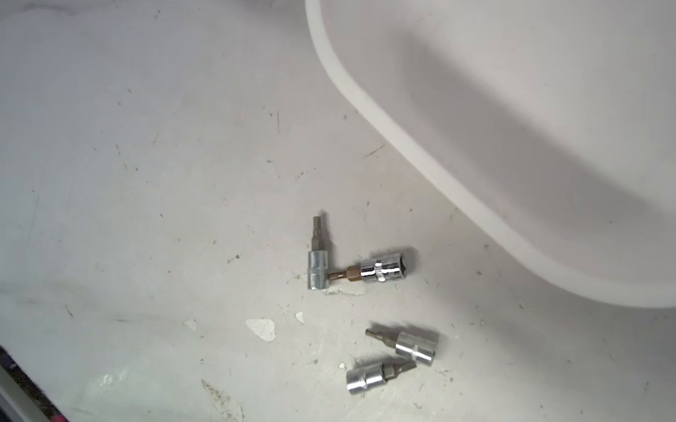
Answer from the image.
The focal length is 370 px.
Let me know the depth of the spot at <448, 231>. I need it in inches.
Around 7 in.
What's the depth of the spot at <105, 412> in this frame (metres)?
Looks like 0.24 m.
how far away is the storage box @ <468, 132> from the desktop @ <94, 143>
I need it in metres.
Estimated: 0.23 m.
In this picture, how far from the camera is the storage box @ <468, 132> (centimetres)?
Roughly 17 cm from the viewpoint.
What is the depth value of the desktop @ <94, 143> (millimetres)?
The camera is 261 mm from the desktop @ <94, 143>.
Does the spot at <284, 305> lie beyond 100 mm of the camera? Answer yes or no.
Yes.
